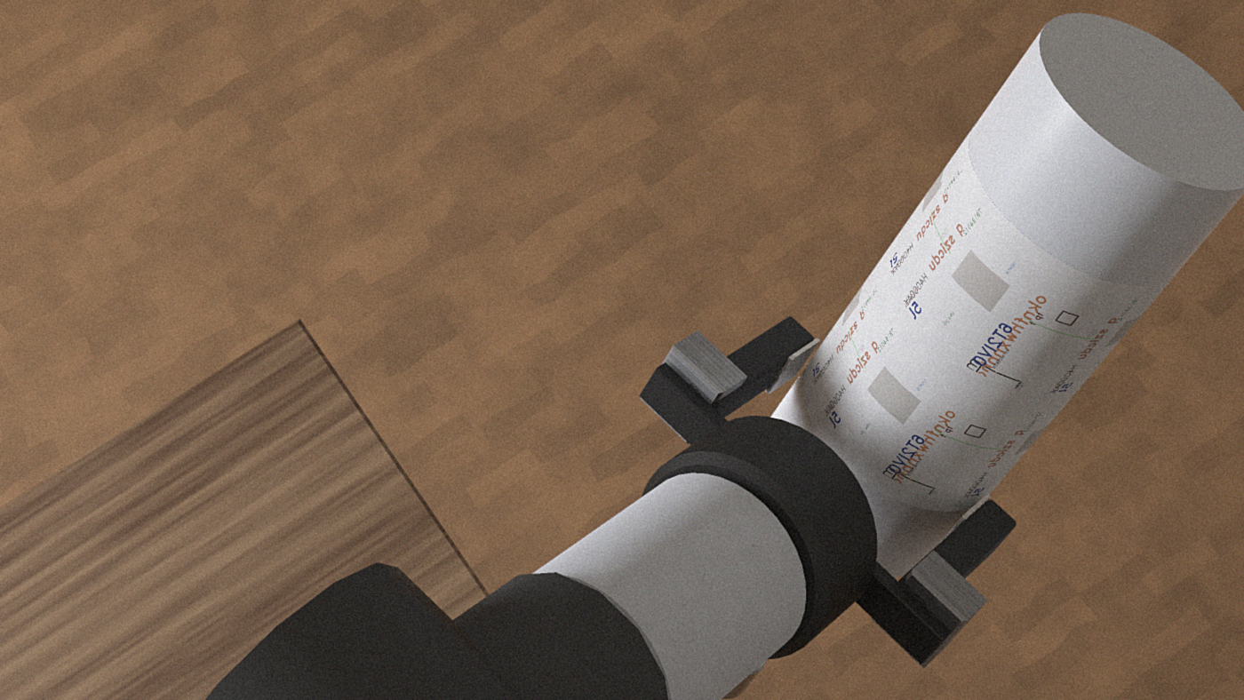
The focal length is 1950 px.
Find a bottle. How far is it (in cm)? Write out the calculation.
Location: (1019, 274)
Endpoints: (914, 210), (1099, 365)
Size in pixels = √((1099 − 914)² + (365 − 210)²) = 241 px
Physical size ≈ 7.4 cm
Distance = focal length × physical size / size in pixels = 1950 × 7.4 / 241 = 59.9 cm
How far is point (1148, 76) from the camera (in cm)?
58.0
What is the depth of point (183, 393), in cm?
94.2
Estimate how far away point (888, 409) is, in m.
0.621
